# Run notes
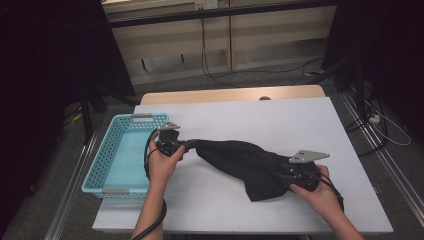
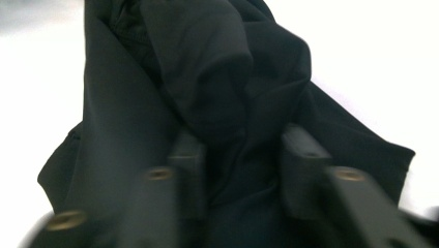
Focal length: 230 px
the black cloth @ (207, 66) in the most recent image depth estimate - 8.4 cm
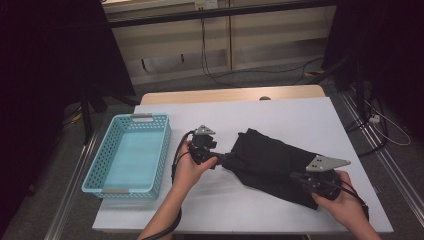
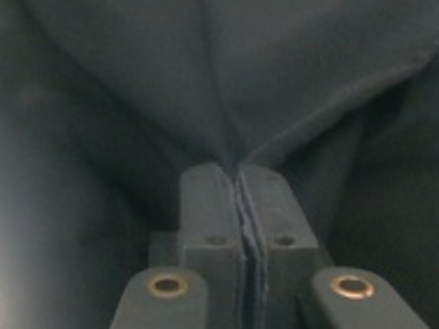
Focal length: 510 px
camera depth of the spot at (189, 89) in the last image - 16.7 cm
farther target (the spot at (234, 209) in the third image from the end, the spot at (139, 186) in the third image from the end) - the spot at (234, 209) in the third image from the end
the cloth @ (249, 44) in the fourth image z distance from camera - 18.0 cm
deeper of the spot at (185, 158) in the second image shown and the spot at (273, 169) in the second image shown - the spot at (273, 169) in the second image shown
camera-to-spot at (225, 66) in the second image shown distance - 8.4 cm
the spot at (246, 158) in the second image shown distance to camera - 9.7 cm
